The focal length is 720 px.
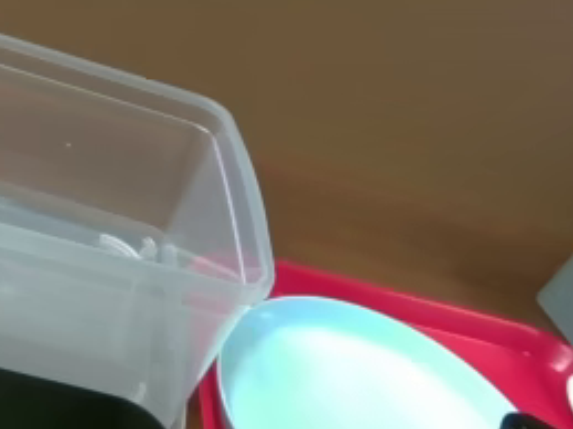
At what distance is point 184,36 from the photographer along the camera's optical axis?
0.587 metres

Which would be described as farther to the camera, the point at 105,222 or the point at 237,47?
the point at 237,47

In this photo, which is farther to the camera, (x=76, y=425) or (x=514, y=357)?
(x=514, y=357)

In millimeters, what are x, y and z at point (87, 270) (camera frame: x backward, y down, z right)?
(-246, 20, -70)

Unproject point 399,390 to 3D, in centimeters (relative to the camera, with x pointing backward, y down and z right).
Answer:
(-42.2, 9.8, 6.0)

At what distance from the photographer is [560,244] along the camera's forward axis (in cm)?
76.9

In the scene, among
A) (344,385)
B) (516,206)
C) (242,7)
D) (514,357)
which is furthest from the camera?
(516,206)

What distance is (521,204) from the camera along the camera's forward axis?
0.755m

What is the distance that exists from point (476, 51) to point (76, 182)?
390mm

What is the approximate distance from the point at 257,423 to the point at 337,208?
30.1 centimetres

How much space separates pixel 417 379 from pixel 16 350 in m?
0.244

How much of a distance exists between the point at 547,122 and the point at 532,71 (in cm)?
5.7

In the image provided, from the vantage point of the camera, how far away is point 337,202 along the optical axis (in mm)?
636

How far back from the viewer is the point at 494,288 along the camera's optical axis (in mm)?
614

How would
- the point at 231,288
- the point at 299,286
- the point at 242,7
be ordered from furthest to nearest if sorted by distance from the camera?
the point at 242,7, the point at 299,286, the point at 231,288

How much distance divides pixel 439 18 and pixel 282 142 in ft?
0.546

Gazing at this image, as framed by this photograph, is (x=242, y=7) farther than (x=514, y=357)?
Yes

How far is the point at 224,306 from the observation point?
0.265 metres

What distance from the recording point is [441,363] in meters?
0.439

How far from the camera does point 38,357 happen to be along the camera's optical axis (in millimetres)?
266

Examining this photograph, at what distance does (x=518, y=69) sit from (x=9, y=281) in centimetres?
54.3

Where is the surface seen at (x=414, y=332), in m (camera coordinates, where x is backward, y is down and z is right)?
(-0.451, 0.070, 0.073)

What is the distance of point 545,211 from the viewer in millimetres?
765
